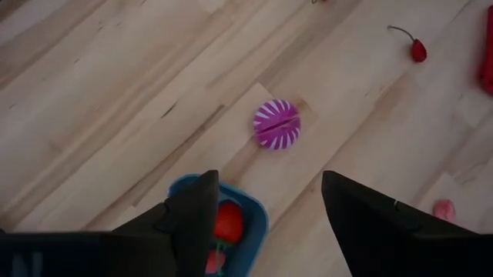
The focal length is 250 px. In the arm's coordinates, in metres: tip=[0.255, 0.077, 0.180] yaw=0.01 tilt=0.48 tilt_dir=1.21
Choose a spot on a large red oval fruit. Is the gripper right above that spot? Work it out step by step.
Large red oval fruit: at (228, 229)
Going straight down, the gripper lands at: (227, 172)
Error right in the picture ≈ -0.002 m
Error up in the picture ≈ -0.059 m
Picture right, in the arm's axes = (cos(yaw), sin(yaw)) = (cos(0.01), sin(0.01)) = (1.000, 0.010)
Picture up, in the arm's axes = (-sin(yaw), cos(yaw)) = (-0.010, 1.000)
Move = error right × picture right + error up × picture up = -0.002 × (1.000, 0.010) + (-0.059) × (-0.010, 1.000) = (-0.001, -0.059) m
Target = tip + move = (0.255, 0.077) + (-0.001, -0.059) = (0.254, 0.018) m
Length of the move = √((-0.001)² + (-0.059)²) = 0.059 m
Lined up (within 0.02 m)? 0.059 ≥ 0.02, so no
